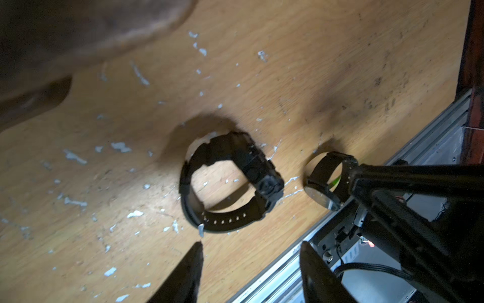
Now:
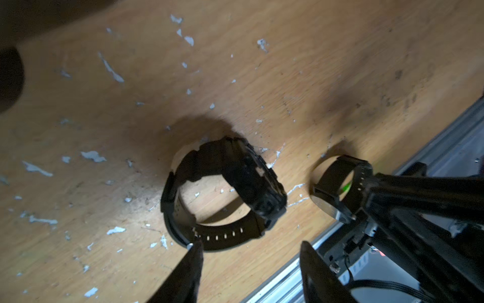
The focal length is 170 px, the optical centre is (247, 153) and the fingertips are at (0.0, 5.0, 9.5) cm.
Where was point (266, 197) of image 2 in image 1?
[267, 178]
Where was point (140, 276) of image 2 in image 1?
[153, 258]
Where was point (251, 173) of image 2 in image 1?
[255, 159]
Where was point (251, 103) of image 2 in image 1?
[253, 104]
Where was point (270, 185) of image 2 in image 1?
[270, 169]
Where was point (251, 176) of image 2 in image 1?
[255, 161]
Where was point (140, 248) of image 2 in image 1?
[154, 231]
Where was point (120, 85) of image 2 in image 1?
[146, 88]
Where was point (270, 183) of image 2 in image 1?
[270, 168]
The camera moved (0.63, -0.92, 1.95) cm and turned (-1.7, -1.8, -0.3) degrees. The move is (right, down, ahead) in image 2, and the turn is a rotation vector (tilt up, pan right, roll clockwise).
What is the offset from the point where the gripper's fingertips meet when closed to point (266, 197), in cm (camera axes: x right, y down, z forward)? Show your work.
Same point in image 1: (267, 178)
Lens distortion: small
With the camera's turn undone = (267, 178) rotated by (1.7, 1.8, 0.3) degrees = (272, 173)
Shift in y = 173 - 197 = -24 px
Pixels from centre = 173 - 153 = 20 px
Depth = (focal length * move down - pixels from centre * move ahead) / shift = (170 * (-0.92) - 20 * 1.95) / (-24) = (-156.4 - 39) / (-24) = -195.4 / (-24) = 8.1 cm
Right of the camera = (x - centre x) * depth / focal length = (266 - 247) * 8.1 / 170 = 0.9 cm
Down from the camera = (y - centre y) * depth / focal length = (197 - 153) * 8.1 / 170 = 2.1 cm
From the fingertips = (right, down, depth) - fingertips = (0.9, 2.1, 8.1) - (0.0, 5.0, 9.5) = (0.9, -2.9, -1.4) cm
Is that point where the fingertips would close? no
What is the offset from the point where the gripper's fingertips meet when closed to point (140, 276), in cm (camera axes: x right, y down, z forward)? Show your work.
Same point in image 1: (153, 258)
Lens distortion: small
With the camera's turn undone = (153, 258) rotated by (1.7, 1.8, 0.3) degrees = (161, 249)
Shift in y = 249 - 276 = -27 px
Pixels from centre = 249 - 153 = 96 px
Depth = (focal length * move down - pixels from centre * move ahead) / shift = (170 * (-0.92) - 96 * 1.95) / (-27) = (-156.4 - 187.2) / (-27) = -343.6 / (-27) = 12.7 cm
Right of the camera: about -8.1 cm
Down from the camera: about 8.6 cm
From the fingertips = (right, down, depth) - fingertips = (-8.1, 8.6, 12.7) - (0.0, 5.0, 9.5) = (-8.1, 3.6, 3.2) cm
Is that point where the fingertips would close? no
